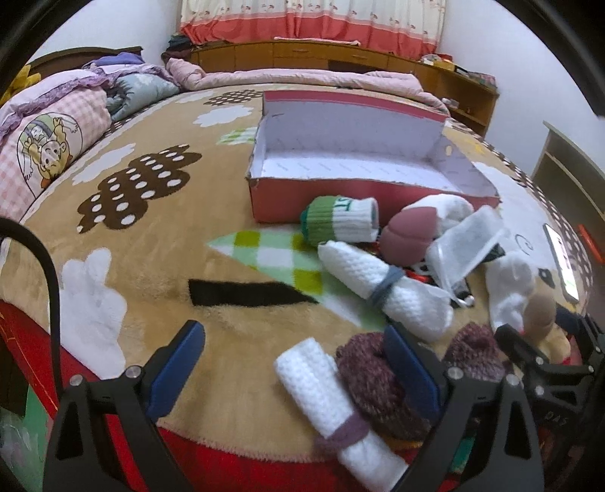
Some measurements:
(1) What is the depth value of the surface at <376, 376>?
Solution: 93 mm
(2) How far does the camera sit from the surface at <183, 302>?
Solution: 159 mm
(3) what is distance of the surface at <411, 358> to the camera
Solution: 76 mm
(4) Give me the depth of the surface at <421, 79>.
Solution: 1460 mm
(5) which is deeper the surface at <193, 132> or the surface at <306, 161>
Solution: the surface at <193, 132>
